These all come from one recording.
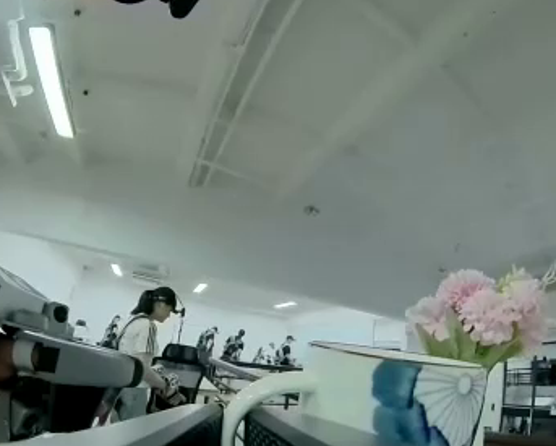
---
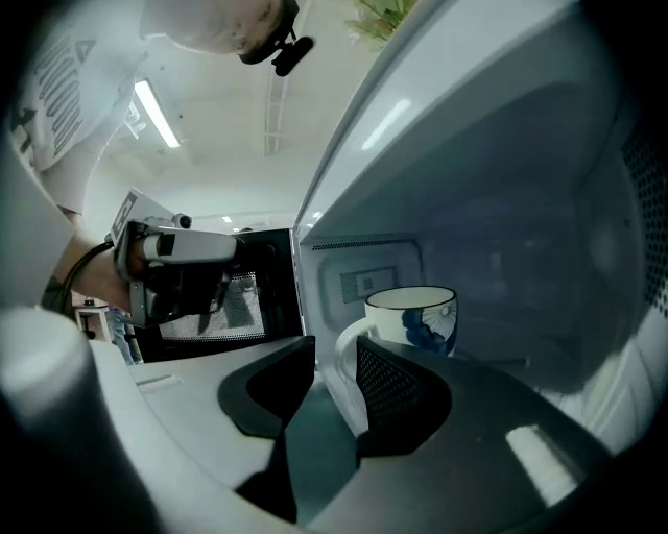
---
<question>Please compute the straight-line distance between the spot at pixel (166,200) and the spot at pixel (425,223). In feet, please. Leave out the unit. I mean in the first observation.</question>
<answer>13.1</answer>
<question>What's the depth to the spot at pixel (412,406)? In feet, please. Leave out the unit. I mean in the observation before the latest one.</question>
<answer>0.2</answer>
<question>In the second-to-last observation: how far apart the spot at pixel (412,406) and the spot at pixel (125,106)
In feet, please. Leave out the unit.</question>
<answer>10.2</answer>
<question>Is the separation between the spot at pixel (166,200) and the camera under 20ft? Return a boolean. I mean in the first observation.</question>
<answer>true</answer>
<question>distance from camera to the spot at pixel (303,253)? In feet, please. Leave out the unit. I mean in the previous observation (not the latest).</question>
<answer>12.9</answer>
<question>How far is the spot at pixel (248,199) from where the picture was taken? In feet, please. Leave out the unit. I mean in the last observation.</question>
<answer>9.0</answer>
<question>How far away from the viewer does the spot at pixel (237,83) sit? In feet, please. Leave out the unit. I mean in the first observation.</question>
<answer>7.5</answer>
